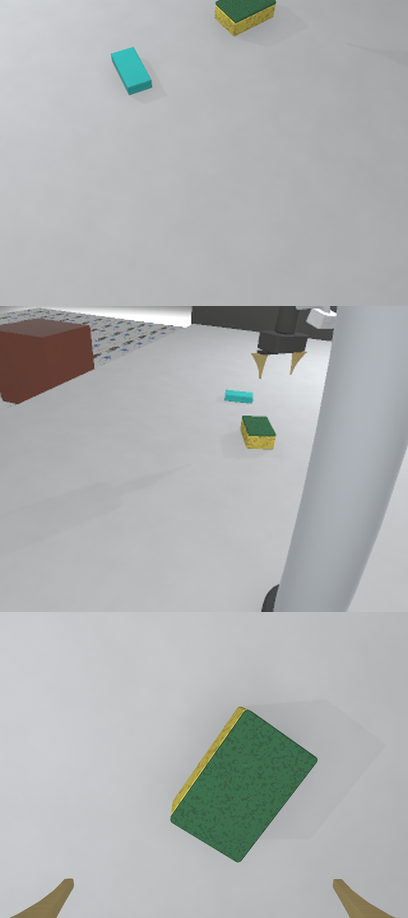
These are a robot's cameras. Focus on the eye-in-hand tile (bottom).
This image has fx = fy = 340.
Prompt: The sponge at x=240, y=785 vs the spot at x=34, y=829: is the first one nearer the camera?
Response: Yes.

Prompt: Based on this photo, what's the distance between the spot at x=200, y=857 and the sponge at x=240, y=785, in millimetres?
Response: 83

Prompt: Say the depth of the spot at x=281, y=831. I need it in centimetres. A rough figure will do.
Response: 27

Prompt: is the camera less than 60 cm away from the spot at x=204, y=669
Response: Yes.

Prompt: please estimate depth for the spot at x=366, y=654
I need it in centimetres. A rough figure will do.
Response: 24

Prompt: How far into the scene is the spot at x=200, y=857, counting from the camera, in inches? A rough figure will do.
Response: 11

